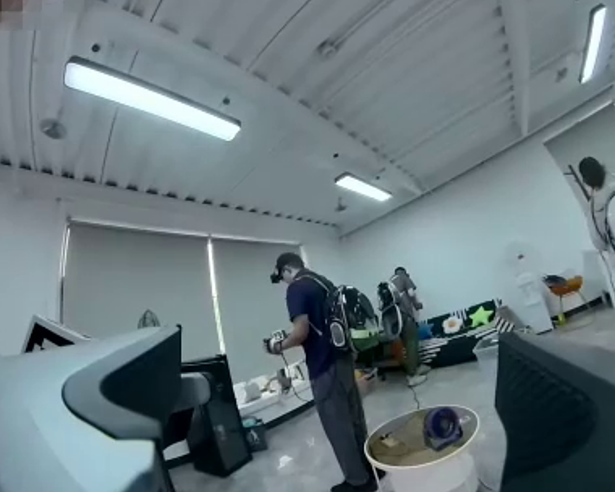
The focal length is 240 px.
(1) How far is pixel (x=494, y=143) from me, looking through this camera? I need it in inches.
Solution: Roughly 109.2 inches.
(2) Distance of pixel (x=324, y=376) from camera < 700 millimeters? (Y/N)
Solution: N.
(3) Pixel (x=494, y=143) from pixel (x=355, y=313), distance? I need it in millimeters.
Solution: Roughly 3381 millimeters.
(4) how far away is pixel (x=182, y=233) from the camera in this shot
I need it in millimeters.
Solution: Roughly 2760 millimeters.
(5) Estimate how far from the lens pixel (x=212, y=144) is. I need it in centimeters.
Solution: Roughly 205.1 centimeters.
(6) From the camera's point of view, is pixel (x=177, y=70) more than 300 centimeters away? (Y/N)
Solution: N.
